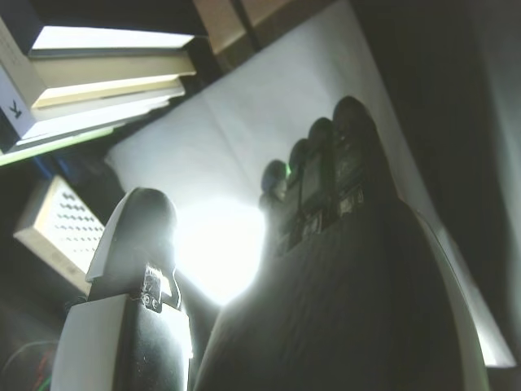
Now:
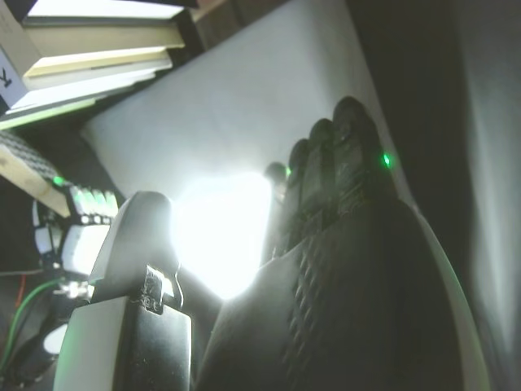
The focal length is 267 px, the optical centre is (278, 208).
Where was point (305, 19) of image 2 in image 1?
[317, 40]
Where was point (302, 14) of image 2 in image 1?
[314, 35]
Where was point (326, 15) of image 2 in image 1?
[338, 35]
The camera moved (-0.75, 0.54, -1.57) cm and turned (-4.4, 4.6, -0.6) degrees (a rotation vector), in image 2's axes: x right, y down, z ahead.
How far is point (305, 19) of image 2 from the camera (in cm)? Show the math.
Same point in image 1: (317, 40)
Lens distortion: small
Corrected for the turn = (317, 40) rotated by (4.4, -4.6, 0.6) degrees = (299, 12)
Shift in y = 12 - 19 = -7 px, too small to triangulate
Estimated depth ~ 26.6 cm
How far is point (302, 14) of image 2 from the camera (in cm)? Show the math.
Same point in image 1: (314, 35)
Lens distortion: small
Corrected for the turn = (314, 35) rotated by (4.4, -4.6, 0.6) degrees = (296, 6)
Shift in y = 6 - 14 = -8 px, too small to triangulate
Estimated depth ~ 26.5 cm
